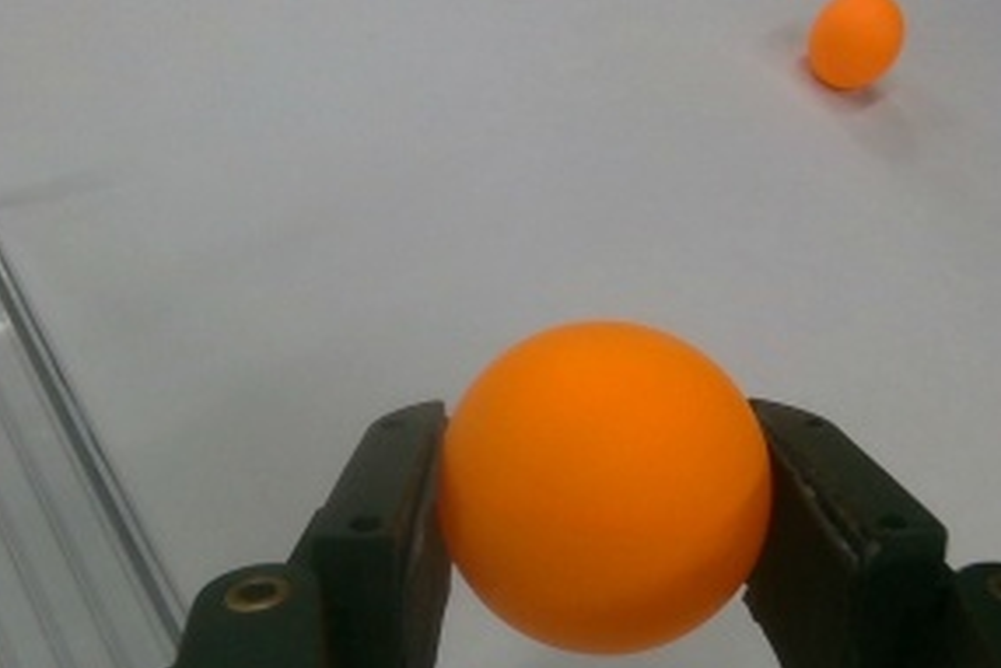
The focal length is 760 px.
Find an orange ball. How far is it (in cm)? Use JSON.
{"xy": [607, 487], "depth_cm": 6.7}
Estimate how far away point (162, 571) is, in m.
0.190
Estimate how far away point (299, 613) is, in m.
0.067
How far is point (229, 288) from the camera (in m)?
0.234
